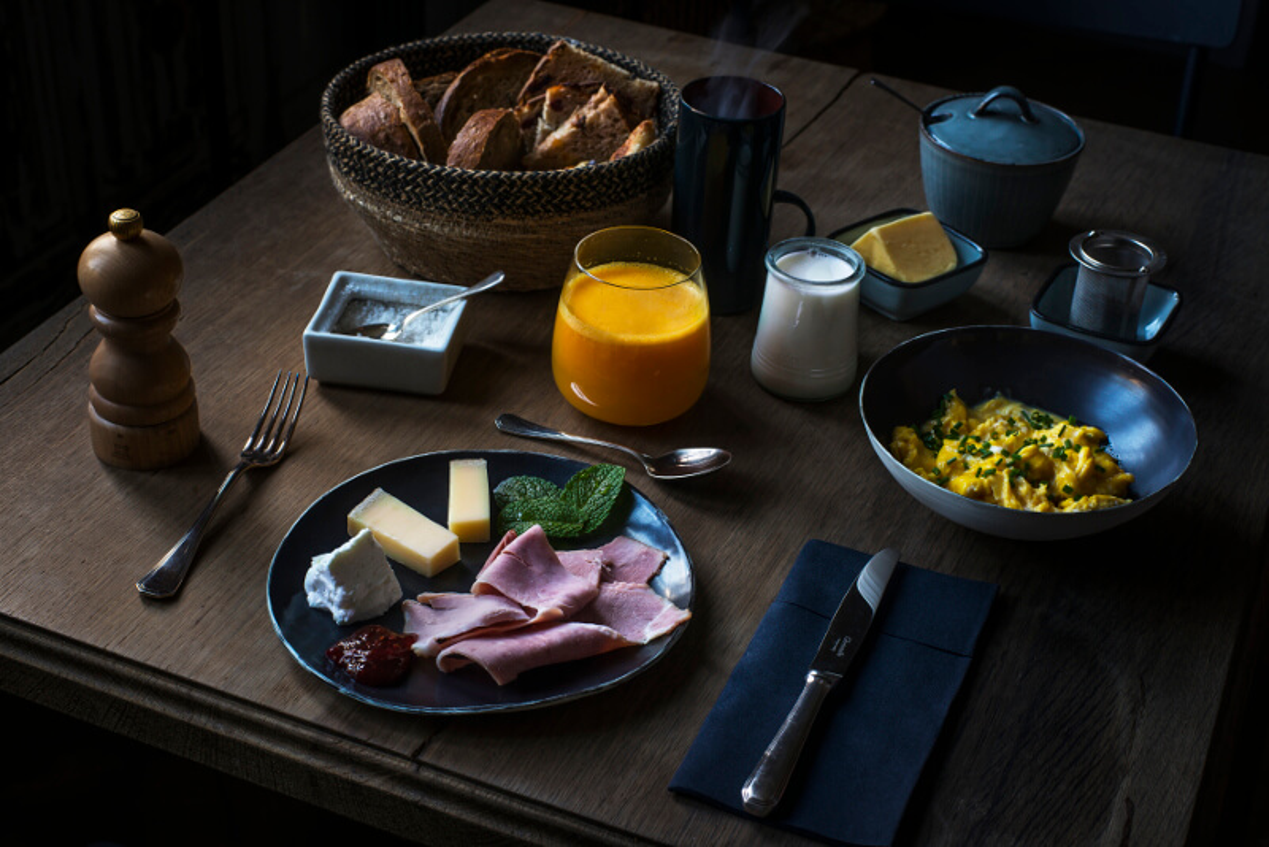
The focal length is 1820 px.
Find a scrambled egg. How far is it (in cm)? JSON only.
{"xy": [1014, 457], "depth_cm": 115.6}
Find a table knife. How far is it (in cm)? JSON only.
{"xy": [817, 684], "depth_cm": 103.9}
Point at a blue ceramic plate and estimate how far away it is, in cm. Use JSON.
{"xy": [459, 578], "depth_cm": 111.0}
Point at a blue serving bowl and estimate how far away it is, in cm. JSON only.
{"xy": [1038, 384], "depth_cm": 125.5}
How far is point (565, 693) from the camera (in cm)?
102.2
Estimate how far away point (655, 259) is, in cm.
126.6
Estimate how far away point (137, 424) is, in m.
1.160
